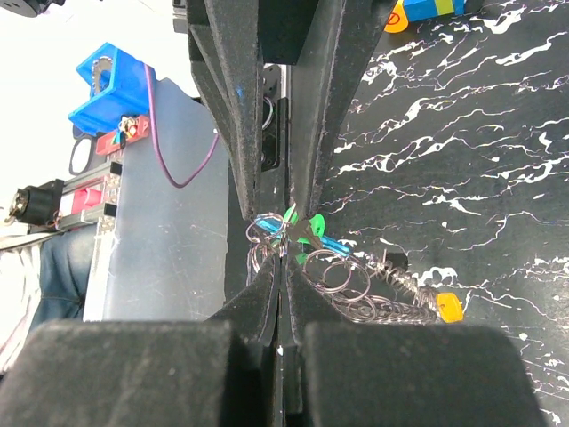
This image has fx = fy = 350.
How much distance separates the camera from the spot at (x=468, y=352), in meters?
0.031 m
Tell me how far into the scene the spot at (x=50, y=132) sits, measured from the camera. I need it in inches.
87.4 in
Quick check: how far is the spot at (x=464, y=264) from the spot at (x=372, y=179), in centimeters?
15.8 cm
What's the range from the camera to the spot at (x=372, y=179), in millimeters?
473 mm
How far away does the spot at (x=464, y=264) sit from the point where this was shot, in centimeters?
38.5 cm
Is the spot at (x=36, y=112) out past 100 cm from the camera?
yes
